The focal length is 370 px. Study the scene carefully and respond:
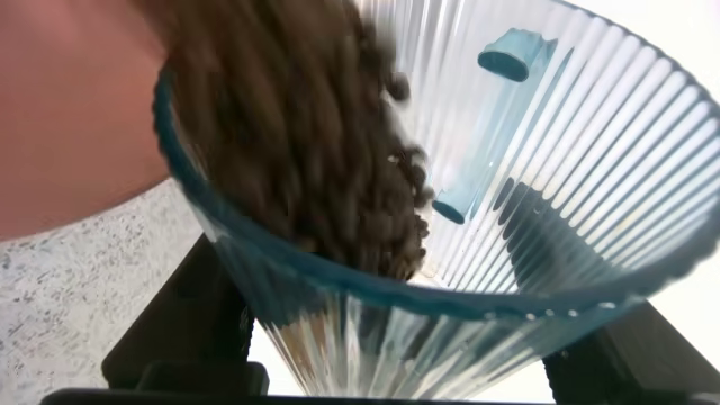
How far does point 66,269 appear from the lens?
0.179 metres

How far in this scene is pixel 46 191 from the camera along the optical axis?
144mm

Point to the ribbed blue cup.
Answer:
(563, 169)

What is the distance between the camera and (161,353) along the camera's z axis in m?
0.066

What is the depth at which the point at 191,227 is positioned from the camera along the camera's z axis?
0.913 ft

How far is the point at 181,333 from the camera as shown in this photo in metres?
0.070

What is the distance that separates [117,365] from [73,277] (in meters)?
0.160

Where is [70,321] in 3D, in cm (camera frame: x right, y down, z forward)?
(-15.8, 6.3, 19.9)

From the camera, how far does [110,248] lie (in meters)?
0.202

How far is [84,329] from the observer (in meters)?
0.215

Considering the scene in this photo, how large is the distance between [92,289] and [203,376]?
7.53 inches

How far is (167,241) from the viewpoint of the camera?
25.5cm

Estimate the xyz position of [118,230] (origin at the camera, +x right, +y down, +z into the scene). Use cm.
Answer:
(-13.2, 1.3, 20.1)
